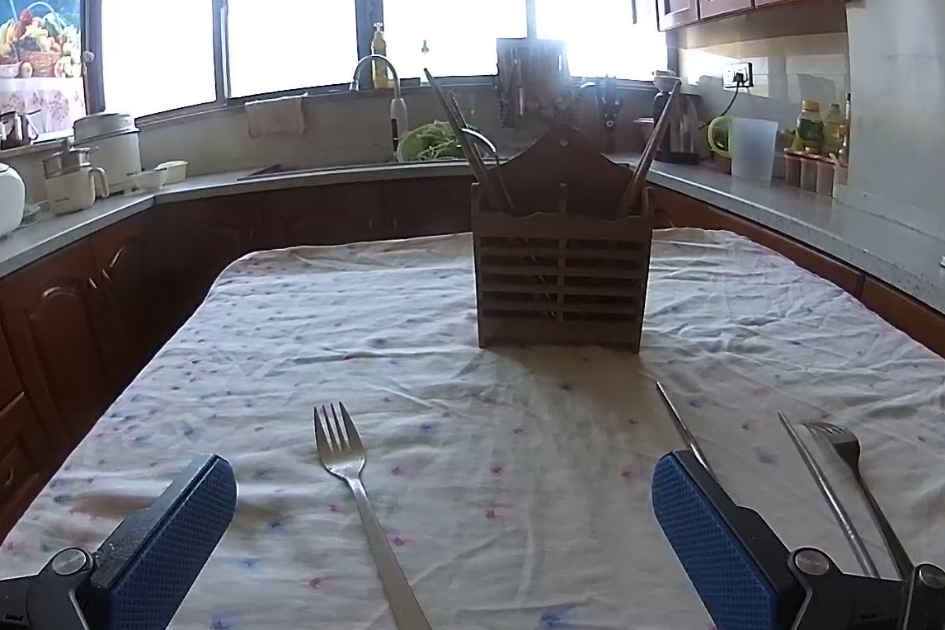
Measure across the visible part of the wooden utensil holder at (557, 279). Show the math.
Physical size ≈ 14.1 cm
Edges: (475, 266), (648, 270)
Apparent size = √((648 − 475)² + (270 − 266)²) = 173 px
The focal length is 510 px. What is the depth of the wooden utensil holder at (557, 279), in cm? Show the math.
Distance from the camera = focal length × physical size / apparent size = 510 × 14.1 / 173 = 41.6 cm
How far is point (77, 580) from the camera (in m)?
0.055
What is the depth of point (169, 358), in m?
0.428
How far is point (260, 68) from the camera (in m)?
1.900
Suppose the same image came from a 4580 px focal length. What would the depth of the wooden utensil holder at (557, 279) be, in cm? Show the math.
Distance from the camera = focal length × physical size / apparent size = 4580 × 14.1 / 173 = 373.3 cm
